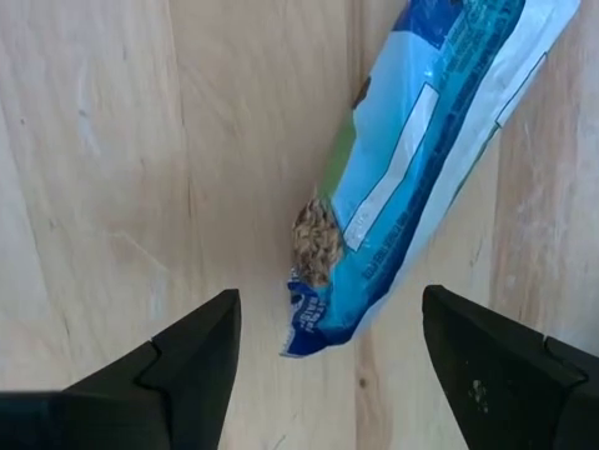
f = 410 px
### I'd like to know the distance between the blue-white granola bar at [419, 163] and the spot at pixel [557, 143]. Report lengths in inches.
approx. 2.5 inches

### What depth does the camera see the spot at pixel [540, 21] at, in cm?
approx. 9.4 centimetres

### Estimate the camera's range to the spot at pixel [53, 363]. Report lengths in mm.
approx. 124 millimetres

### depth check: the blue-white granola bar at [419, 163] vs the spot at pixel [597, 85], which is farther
the spot at pixel [597, 85]

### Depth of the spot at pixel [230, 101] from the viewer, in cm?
approx. 11.2 centimetres

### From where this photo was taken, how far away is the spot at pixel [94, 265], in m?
approx. 0.118 metres

